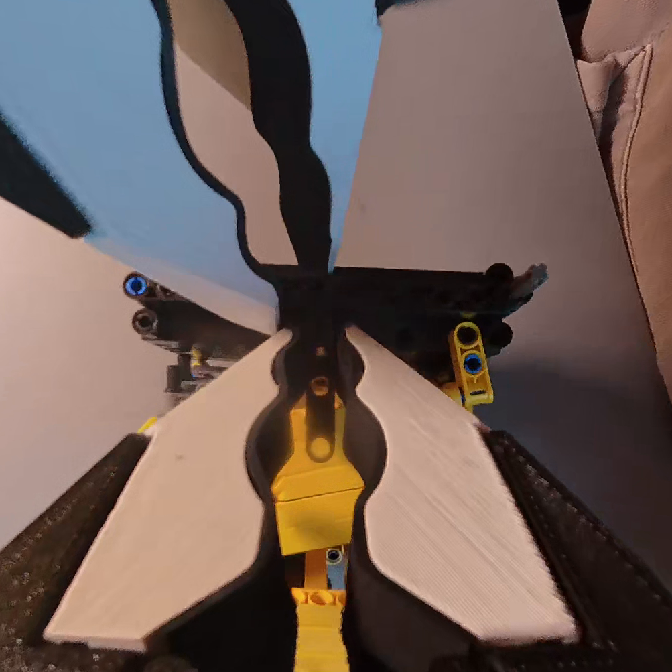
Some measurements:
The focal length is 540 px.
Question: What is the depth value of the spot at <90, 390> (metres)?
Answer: Close to 0.242 metres.

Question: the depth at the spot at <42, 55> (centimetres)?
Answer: About 6.8 centimetres.

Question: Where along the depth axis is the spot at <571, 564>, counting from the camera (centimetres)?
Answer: 7.1 centimetres, roughly.

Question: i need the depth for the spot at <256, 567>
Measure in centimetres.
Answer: Somewhere near 6.9 centimetres.

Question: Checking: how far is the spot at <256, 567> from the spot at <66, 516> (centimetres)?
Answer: Best guess: 3.0 centimetres.

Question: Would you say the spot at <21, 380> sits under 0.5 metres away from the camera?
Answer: yes

